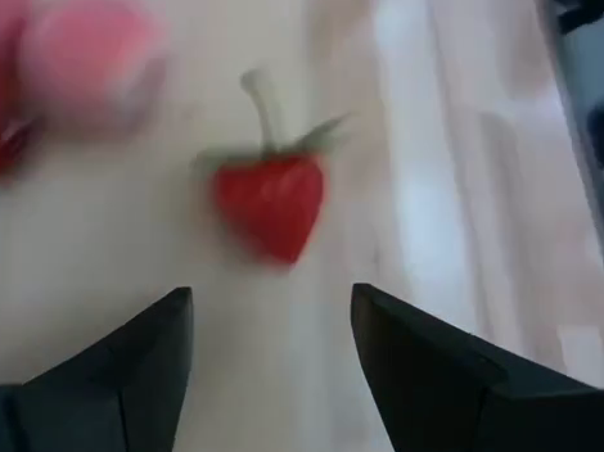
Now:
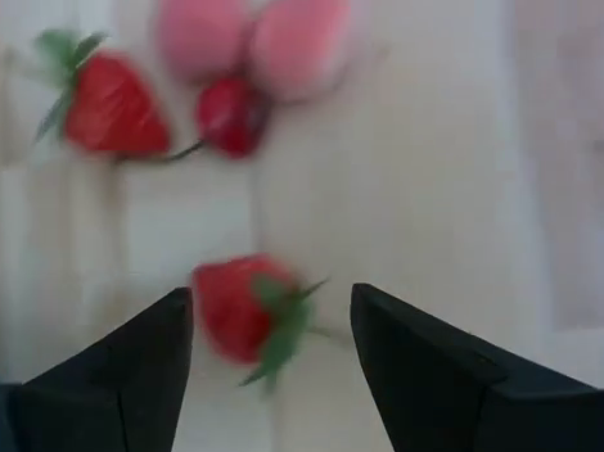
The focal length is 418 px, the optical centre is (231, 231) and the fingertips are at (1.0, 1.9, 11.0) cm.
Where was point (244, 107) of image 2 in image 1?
out of view
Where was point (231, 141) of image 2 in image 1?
out of view
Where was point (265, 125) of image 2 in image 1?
[28, 147]
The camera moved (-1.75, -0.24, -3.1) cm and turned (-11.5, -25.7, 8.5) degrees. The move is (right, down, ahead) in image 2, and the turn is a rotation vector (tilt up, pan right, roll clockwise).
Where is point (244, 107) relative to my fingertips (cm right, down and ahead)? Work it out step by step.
Same point in image 1: out of view, so can't triangulate
Estimated depth ≈ 13.0 cm
Right of the camera = (x − centre x) × depth ÷ focal length = (244 − 231) × 13.0 ÷ 418 = 0.4 cm
Down from the camera = (y − centre y) × depth ÷ focal length = (107 − 231) × 13.0 ÷ 418 = -3.9 cm
From the fingertips = (right, down, depth) − fingertips = (0.4, -3.9, 13.0) − (1.0, 1.9, 11.0) = (-0.6, -5.8, 2.0) cm
Between the fingers? no
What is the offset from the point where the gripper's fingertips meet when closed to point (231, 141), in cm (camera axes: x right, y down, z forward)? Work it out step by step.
Same point in image 1: out of view, so can't triangulate
Estimated depth ≈ 13.3 cm
Right of the camera = (x − centre x) × depth ÷ focal length = (231 − 231) × 13.3 ÷ 418 = 0.0 cm
Down from the camera = (y − centre y) × depth ÷ focal length = (141 − 231) × 13.3 ÷ 418 = -2.9 cm
From the fingertips = (right, down, depth) − fingertips = (0.0, -2.9, 13.3) − (1.0, 1.9, 11.0) = (-1.0, -4.8, 2.3) cm
Between the fingers? no
